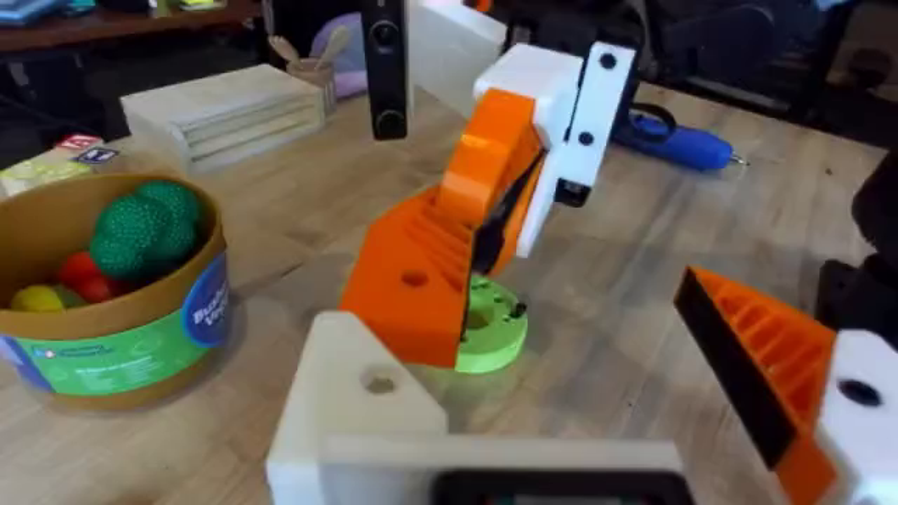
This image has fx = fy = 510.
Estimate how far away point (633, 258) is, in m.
0.48
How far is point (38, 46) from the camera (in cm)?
118.0
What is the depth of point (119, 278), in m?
0.30
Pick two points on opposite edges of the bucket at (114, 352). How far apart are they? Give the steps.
True size ≈ 15.4 cm
Edges: (115, 174), (115, 408)
Apparent size = 408 - 174 = 234 px
